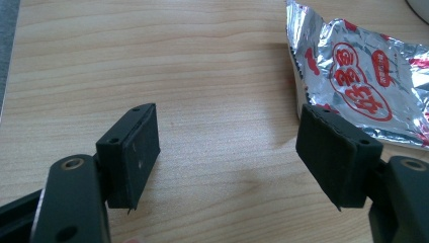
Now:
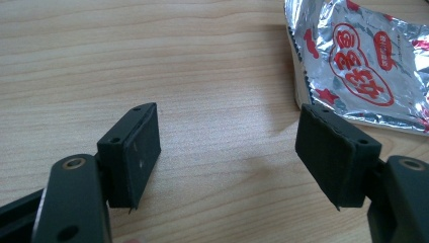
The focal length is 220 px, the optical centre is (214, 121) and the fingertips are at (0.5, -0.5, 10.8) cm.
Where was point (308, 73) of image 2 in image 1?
[310, 89]
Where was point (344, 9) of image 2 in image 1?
[343, 29]
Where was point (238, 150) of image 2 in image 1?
[243, 161]
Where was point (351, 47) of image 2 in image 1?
[350, 64]
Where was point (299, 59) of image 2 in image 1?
[301, 76]
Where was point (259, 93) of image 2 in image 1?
[263, 108]
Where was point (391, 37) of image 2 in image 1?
[388, 56]
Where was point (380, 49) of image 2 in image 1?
[378, 66]
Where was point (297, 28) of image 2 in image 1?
[299, 48]
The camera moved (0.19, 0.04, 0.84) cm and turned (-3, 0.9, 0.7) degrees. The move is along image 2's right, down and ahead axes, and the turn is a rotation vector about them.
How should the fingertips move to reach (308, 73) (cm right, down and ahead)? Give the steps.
Match in image 1: (310, 89)
Lens distortion: small
With the camera's turn undone = (310, 89) rotated by (3, -0.9, -0.7) degrees = (306, 76)
Parallax in y = 76 - 73 = 3 px, too small to triangulate
Depth ≈ 14.9 cm
Right of the camera = (x - centre x) · depth / focal length = (308 - 214) · 14.9 / 220 = 6.4 cm
Down from the camera = (y - centre y) · depth / focal length = (73 - 121) · 14.9 / 220 = -3.3 cm
From the fingertips = (right, down, depth) - fingertips = (6.4, -3.3, 14.9) - (0.5, -0.5, 10.8) = (5.9, -2.8, 4.1) cm
Between the fingers? no
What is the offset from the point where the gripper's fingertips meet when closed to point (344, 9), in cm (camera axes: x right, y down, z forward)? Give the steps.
Match in image 1: (343, 29)
Lens distortion: small
With the camera's turn undone = (343, 29) rotated by (3, -0.9, -0.7) degrees = (340, 14)
Parallax in y = 14 - 9 = 5 px, too small to triangulate
Depth ≈ 16.5 cm
Right of the camera ≈ 9.9 cm
Down from the camera ≈ -8.5 cm
From the fingertips = (right, down, depth) - fingertips = (9.9, -8.5, 16.5) - (0.5, -0.5, 10.8) = (9.4, -8.0, 5.7) cm
Between the fingers? no
